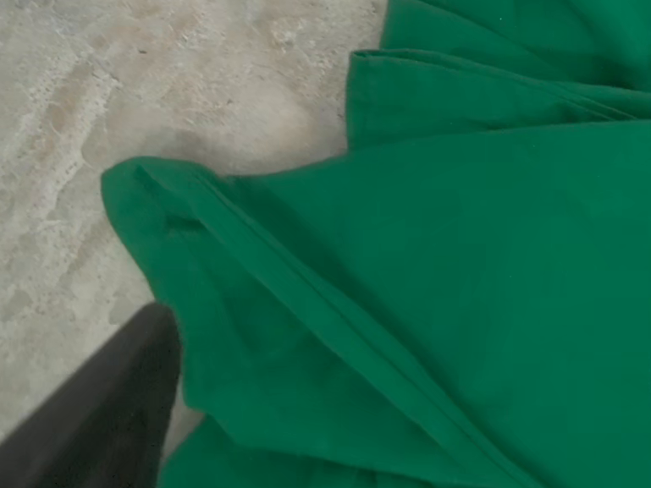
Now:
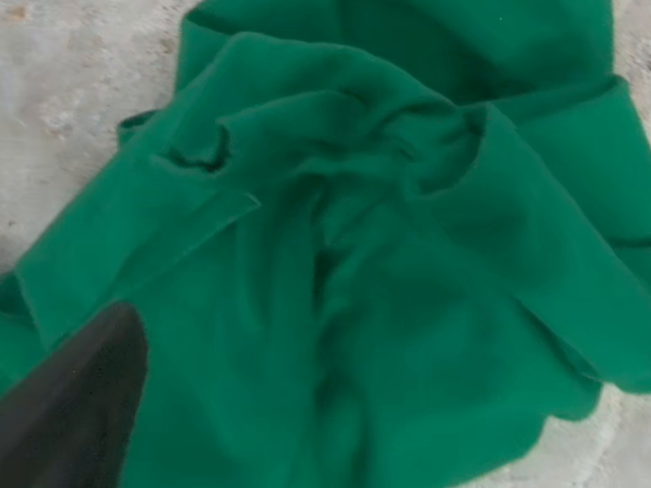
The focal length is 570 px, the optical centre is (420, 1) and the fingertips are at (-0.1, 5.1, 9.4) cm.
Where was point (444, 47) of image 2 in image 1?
[588, 44]
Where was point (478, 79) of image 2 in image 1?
[616, 75]
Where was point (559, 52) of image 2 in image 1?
out of view
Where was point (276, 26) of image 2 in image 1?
[464, 6]
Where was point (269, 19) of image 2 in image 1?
[460, 0]
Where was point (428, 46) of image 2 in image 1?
[577, 41]
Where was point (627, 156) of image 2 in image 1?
out of view
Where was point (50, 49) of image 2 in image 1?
out of view
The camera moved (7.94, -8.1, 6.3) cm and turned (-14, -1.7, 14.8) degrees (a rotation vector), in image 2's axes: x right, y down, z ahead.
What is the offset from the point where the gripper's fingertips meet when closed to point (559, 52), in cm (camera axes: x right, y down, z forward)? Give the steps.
In image 1: out of view, so can't triangulate
Depth ≈ 20.9 cm
Right of the camera = (x − centre x) × depth ÷ focal length = (559 − 420) × 20.9 ÷ 570 = 5.1 cm
Down from the camera = (y − centre y) × depth ÷ focal length = (52 − 1) × 20.9 ÷ 570 = 1.9 cm
Offset = (right, down, depth) − fingertips = (5.1, 1.9, 20.9) − (-0.1, 5.1, 9.4) = (5.2, -3.2, 11.5) cm
Is that point where the fingertips would close? no
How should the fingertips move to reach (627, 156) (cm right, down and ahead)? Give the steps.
In image 1: out of view, so can't triangulate
Depth ≈ 18.7 cm
Right of the camera ≈ 6.8 cm
Down from the camera ≈ 4.7 cm
Offset = (right, down, depth) − fingertips = (6.8, 4.7, 18.7) − (-0.1, 5.1, 9.4) = (6.9, -0.4, 9.3) cm
Is that point where the fingertips would close? no
